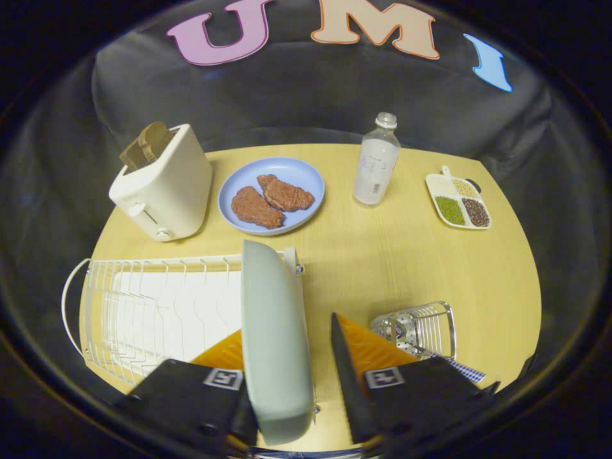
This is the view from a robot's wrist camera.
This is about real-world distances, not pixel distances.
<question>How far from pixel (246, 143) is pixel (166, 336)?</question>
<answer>64.7 centimetres</answer>
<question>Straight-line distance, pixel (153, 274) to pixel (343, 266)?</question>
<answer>34.0 centimetres</answer>
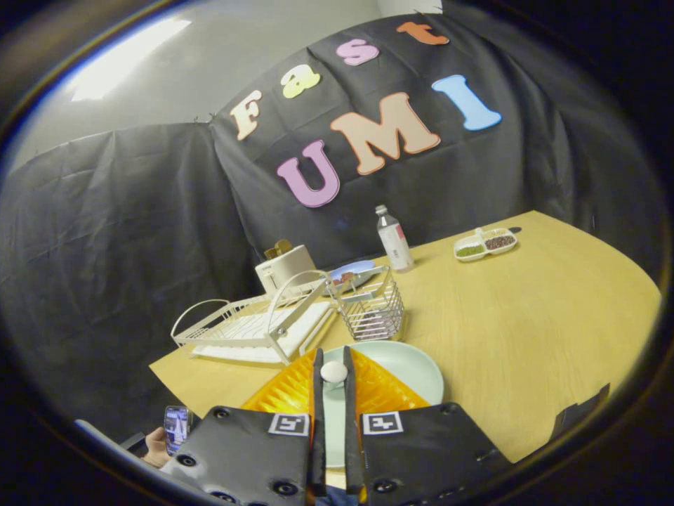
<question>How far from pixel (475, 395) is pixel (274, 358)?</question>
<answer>32.4 centimetres</answer>
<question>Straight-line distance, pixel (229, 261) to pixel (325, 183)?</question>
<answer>64.4 centimetres</answer>
